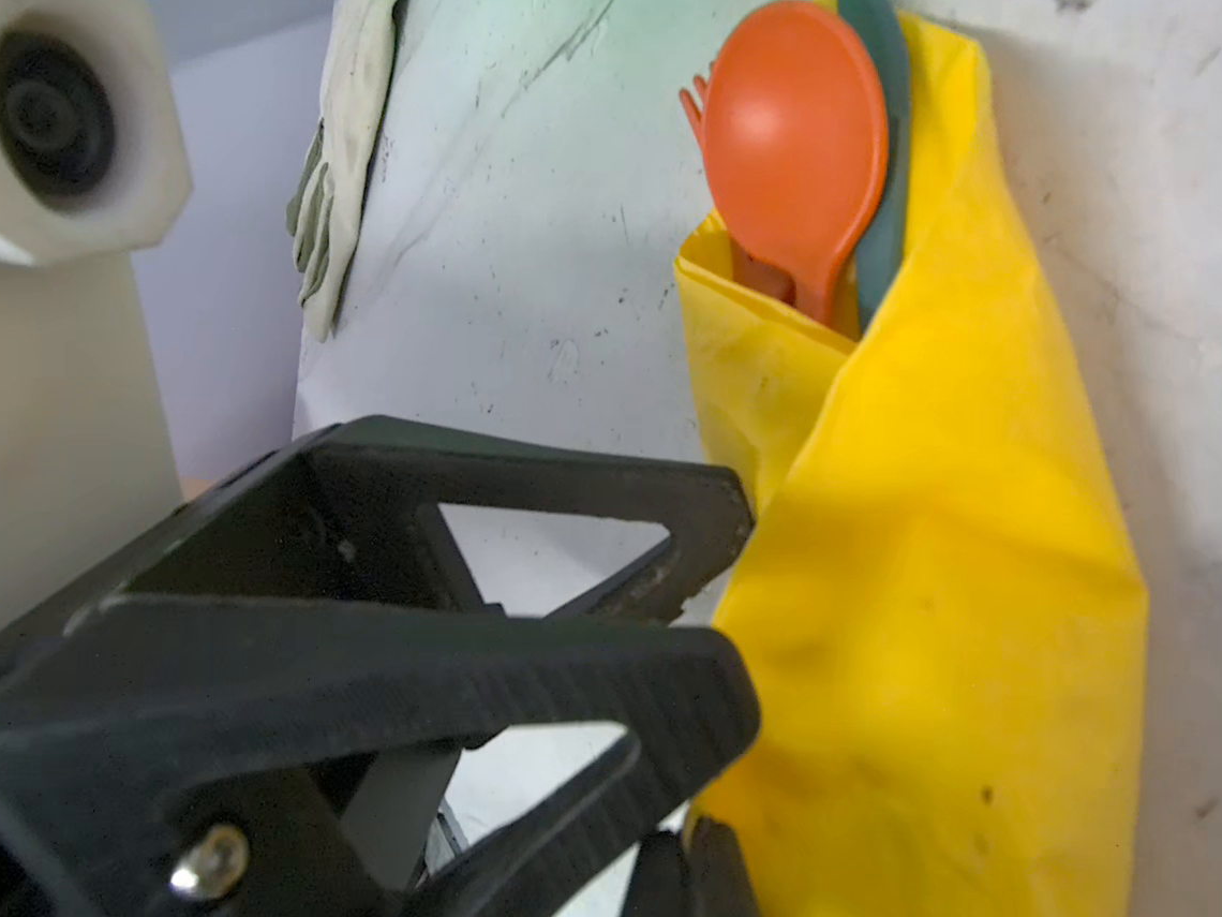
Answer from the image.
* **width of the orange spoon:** 3.4 cm
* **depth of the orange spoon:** 12.6 cm
